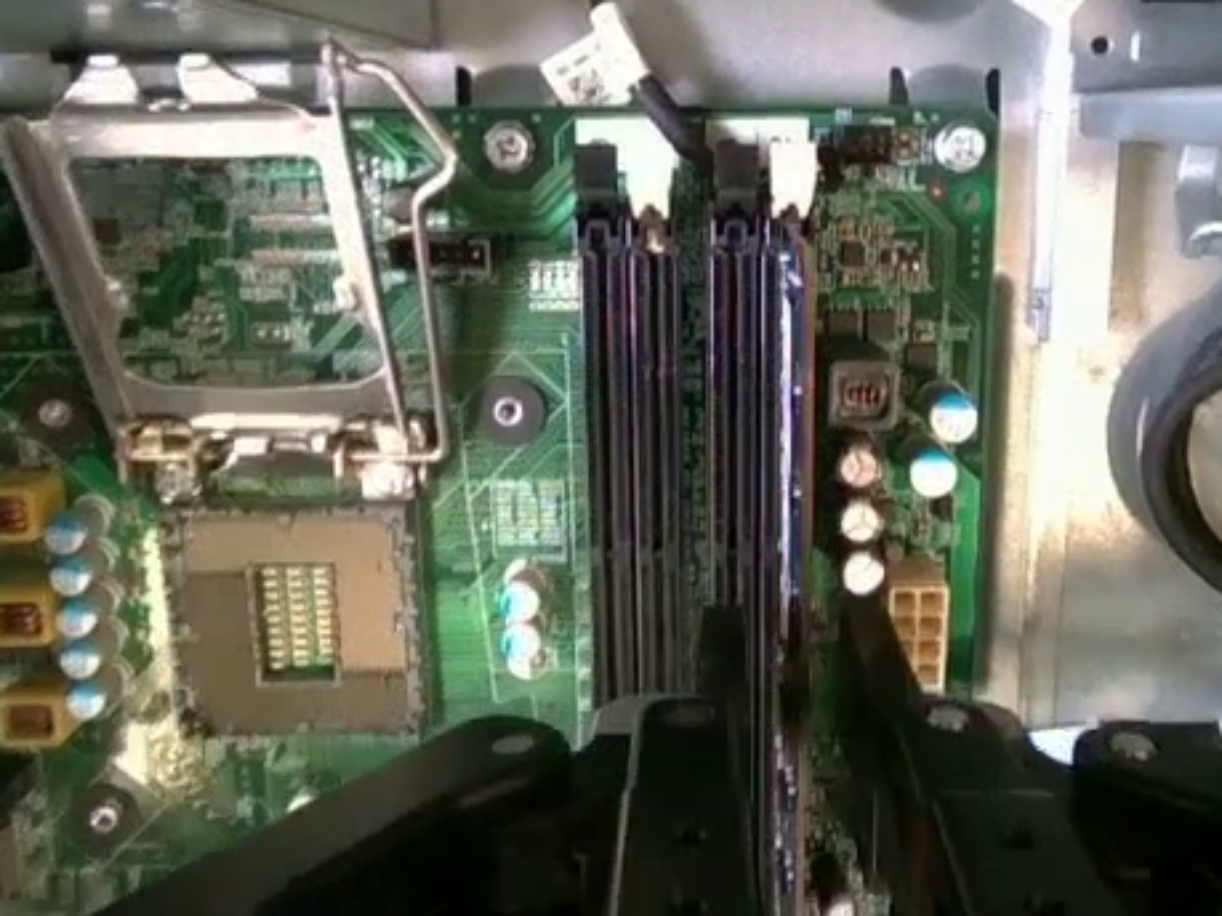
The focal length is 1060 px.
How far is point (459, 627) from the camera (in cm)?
18.1
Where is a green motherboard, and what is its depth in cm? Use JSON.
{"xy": [496, 435], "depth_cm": 17.5}
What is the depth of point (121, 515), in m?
0.175
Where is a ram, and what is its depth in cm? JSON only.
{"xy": [789, 464], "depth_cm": 16.3}
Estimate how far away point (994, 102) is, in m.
0.175
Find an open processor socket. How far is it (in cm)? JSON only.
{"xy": [286, 608], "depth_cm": 17.9}
